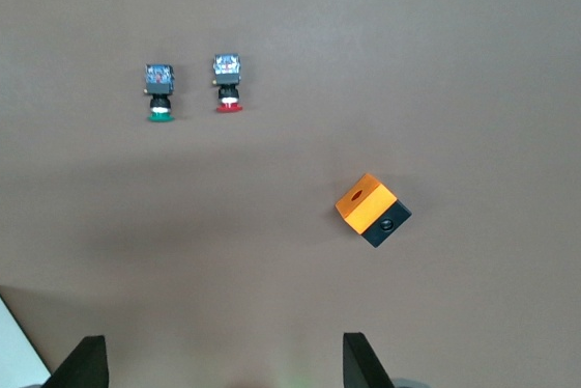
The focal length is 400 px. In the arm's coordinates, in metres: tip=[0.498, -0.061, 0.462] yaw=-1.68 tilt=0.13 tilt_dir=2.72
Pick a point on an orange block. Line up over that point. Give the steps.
Orange block: at (368, 200)
Spot straight below the gripper: (254, 159)
Gap right in the image ~ 0.159 m
Gap up in the image ~ -0.048 m
Image right, in the arm's axes = (cos(yaw), sin(yaw)) = (cos(-1.68), sin(-1.68)) = (-0.109, -0.994)
Image up, in the arm's axes = (-sin(yaw), cos(yaw)) = (0.994, -0.109)
Move = gap right * image right + gap up * image up = 0.159 * (-0.109, -0.994) + (-0.048) * (0.994, -0.109) = (-0.065, -0.153) m
New position = tip + move = (0.498, -0.061) + (-0.065, -0.153) = (0.433, -0.214) m
Length of the move = sqrt((-0.065)**2 + (-0.153)**2) = 0.166 m
Lined up to begin with (within 0.02 m)? 0.166 >= 0.02, so no
